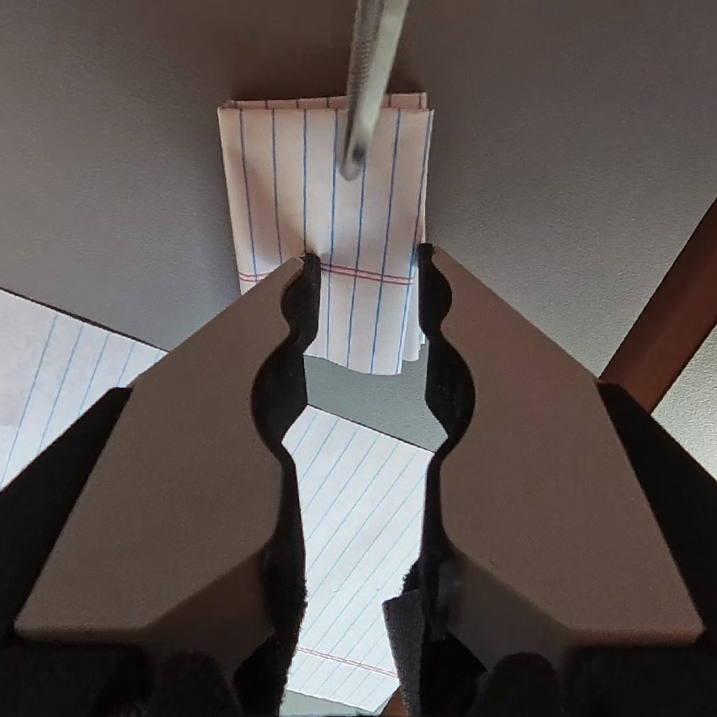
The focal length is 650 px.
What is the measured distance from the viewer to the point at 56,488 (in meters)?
0.08

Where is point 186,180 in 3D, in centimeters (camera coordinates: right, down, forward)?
(-3.8, -4.0, 14.3)

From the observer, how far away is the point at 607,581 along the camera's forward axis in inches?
2.72

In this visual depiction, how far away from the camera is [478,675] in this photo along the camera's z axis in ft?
0.41

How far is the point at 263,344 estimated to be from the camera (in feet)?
0.34

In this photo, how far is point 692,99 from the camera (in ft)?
0.44

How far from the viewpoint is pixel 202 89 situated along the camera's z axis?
0.13 meters

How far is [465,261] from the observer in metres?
0.16

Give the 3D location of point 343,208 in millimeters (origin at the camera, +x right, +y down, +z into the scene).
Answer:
(-3, -34, 143)

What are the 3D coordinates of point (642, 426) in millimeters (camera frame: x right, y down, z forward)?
(38, 9, 87)

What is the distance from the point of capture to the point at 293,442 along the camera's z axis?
0.19 metres

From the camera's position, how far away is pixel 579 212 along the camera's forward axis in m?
0.15
